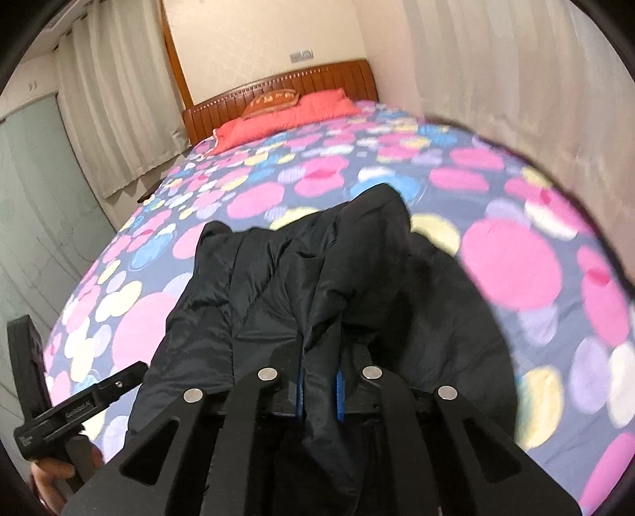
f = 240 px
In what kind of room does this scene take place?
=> A bedroom
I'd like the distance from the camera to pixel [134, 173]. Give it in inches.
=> 58.5
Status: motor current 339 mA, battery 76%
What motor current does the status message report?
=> 339 mA
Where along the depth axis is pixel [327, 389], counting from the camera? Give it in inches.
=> 3.3
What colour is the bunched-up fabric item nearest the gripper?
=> Black
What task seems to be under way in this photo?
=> Handling or folding a garment
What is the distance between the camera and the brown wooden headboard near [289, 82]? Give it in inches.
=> 52.6
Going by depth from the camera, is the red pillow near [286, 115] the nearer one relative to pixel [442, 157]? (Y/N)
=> N
